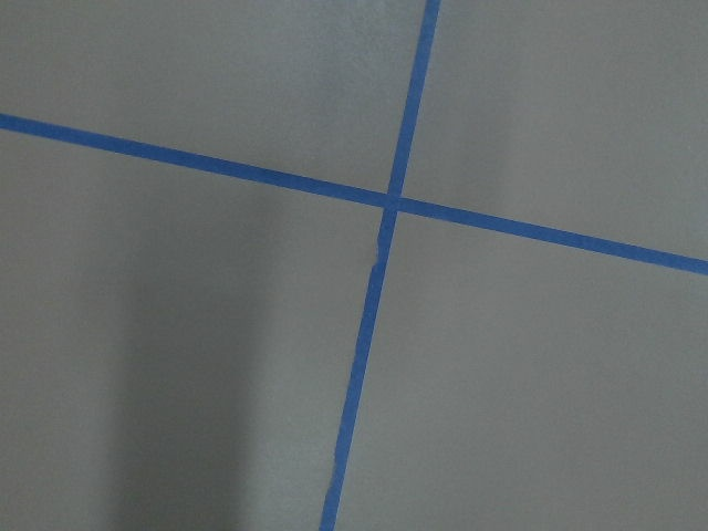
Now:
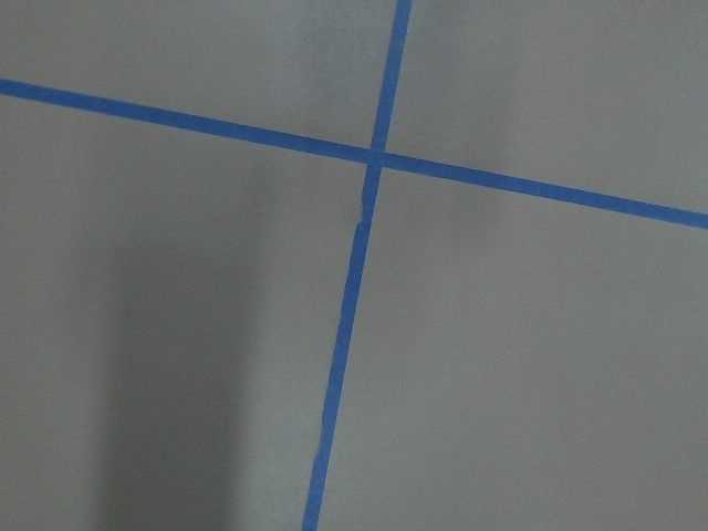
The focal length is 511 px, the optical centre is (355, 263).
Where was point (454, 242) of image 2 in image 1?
[466, 285]
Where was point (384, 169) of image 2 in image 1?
[400, 213]
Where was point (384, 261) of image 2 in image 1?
[398, 302]
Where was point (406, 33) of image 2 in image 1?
[423, 83]
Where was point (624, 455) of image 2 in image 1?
[629, 496]
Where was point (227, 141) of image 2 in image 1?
[249, 183]
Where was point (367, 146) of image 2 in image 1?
[384, 191]
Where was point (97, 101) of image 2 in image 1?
[126, 144]
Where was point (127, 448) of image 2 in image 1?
[145, 480]
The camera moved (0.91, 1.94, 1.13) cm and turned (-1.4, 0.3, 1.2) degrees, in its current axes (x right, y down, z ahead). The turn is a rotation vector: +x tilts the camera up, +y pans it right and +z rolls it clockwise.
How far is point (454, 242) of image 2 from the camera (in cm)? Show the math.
Same point in image 1: (466, 285)
Lens distortion: small
Corrected for the turn = (466, 285) rotated by (1.4, -0.3, -1.2) degrees = (463, 270)
Disparity in y = 270 - 242 = 28 px
Pixels from centre = 270 - 263 = 7 px
Depth = (focal length · move down - pixels from centre · move ahead) / disparity = (511 · 1.94 - 7 · 1.13) / 28 = (991.34 - 7.91) / 28 = 983.43 / 28 = 35.1 cm
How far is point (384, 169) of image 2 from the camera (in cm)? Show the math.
Same point in image 1: (400, 213)
Lens distortion: small
Corrected for the turn = (400, 213) rotated by (1.4, -0.3, -1.2) degrees = (396, 199)
Disparity in y = 199 - 169 = 30 px
Pixels from centre = 199 - 263 = -64 px
Depth = (focal length · move down - pixels from centre · move ahead) / disparity = (511 · 1.94 - (-64) · 1.13) / 30 = (991.34 - (-72.32)) / 30 = 1063.66 / 30 = 35.5 cm
